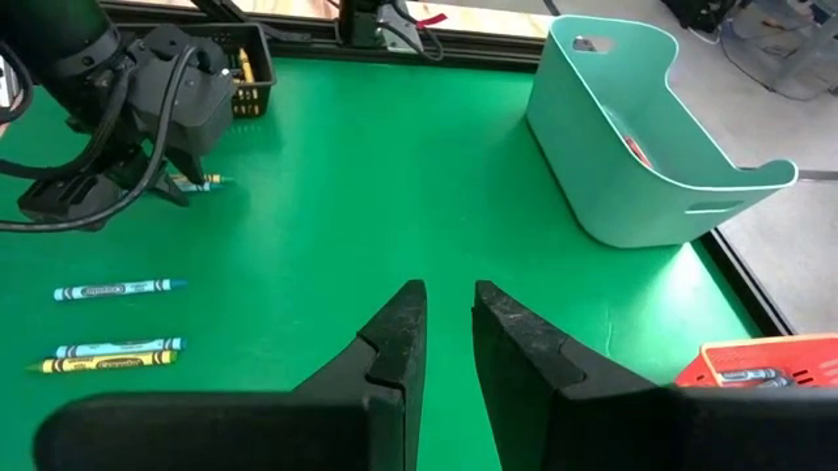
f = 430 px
- up/down move to align with the yellow crayon located at (56,365) (tool frame): down by 12.8 cm
- the yellow crayon located at (56,365) sideways distance from gripper: left by 25.2 cm
- distance, fingertips to the blue crayon located at (155,285): 31.0 cm
